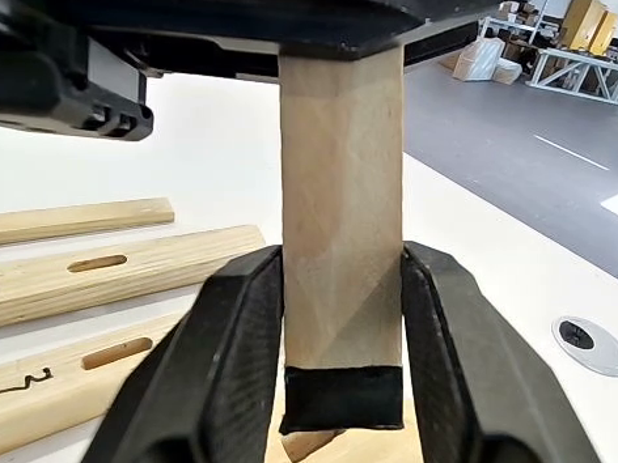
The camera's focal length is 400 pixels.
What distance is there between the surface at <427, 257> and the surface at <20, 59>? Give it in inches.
The surface at <20, 59> lies at a distance from the surface at <427, 257> of about 3.3 inches.
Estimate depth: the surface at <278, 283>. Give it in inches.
From the viewpoint of this photo, the surface at <278, 283> is 3.7 inches away.
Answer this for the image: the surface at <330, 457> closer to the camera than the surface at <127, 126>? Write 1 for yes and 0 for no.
0
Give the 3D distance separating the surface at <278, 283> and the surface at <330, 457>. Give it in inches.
The surface at <278, 283> and the surface at <330, 457> sit about 4.9 inches from each other.
